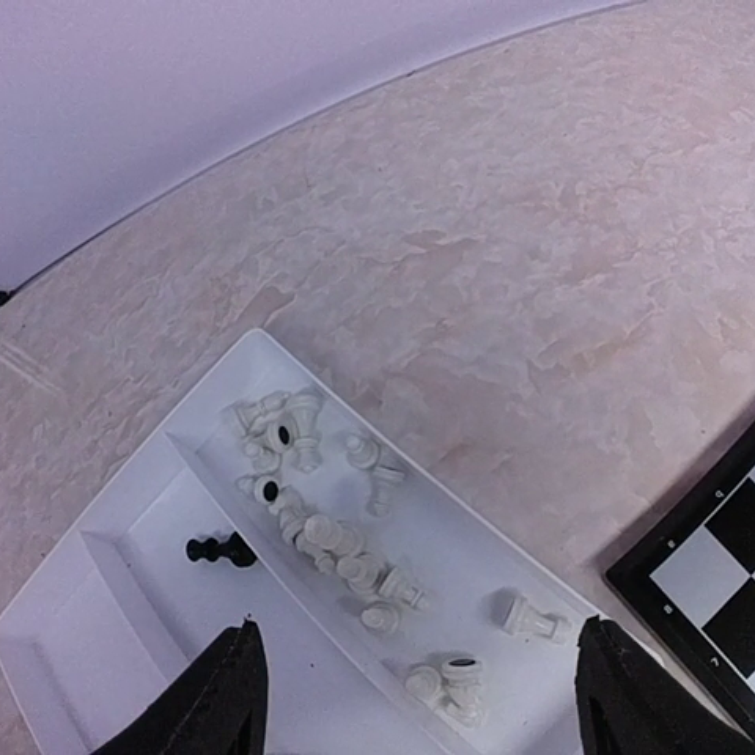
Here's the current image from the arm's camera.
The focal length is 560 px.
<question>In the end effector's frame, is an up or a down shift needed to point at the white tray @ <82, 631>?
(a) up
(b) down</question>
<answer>(b)</answer>
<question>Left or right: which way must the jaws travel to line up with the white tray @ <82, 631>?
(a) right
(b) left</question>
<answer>(b)</answer>
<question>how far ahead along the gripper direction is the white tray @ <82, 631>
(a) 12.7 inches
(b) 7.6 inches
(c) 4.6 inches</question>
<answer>(c)</answer>
